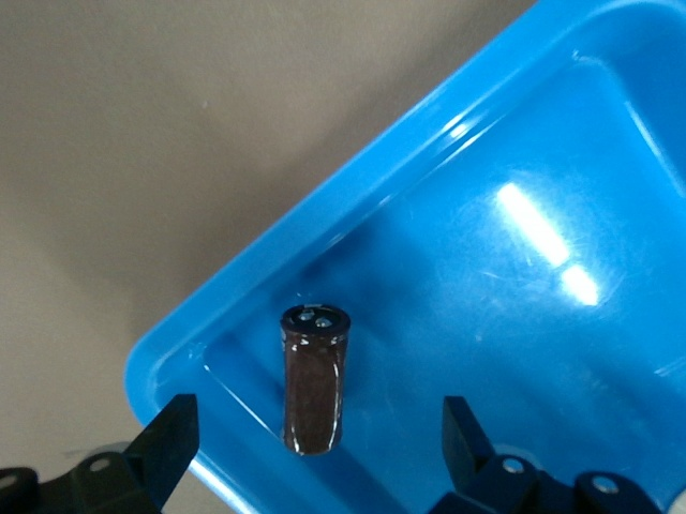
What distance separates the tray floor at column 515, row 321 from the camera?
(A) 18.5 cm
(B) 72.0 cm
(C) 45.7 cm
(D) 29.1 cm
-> A
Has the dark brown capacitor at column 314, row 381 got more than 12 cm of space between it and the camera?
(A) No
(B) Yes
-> B
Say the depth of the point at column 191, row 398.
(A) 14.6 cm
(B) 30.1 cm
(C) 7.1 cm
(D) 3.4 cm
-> A
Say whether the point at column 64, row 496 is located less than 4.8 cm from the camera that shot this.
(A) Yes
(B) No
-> B
